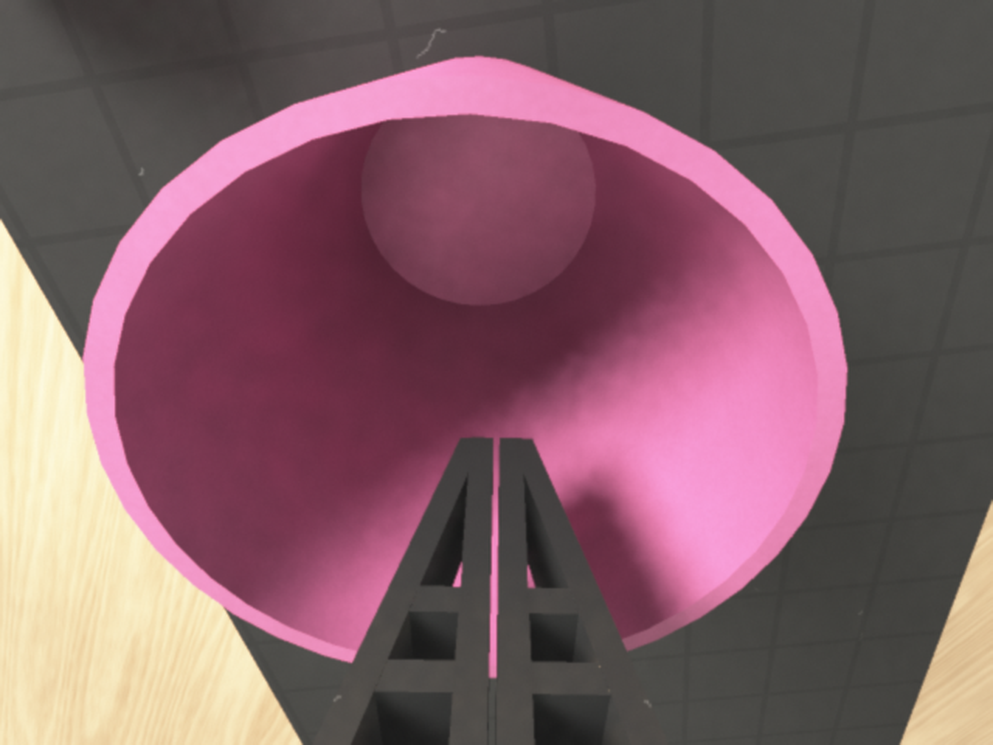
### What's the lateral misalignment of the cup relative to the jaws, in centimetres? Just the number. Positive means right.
-1.2

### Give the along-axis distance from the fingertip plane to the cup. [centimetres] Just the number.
6.6

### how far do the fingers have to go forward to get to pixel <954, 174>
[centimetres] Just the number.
8.1

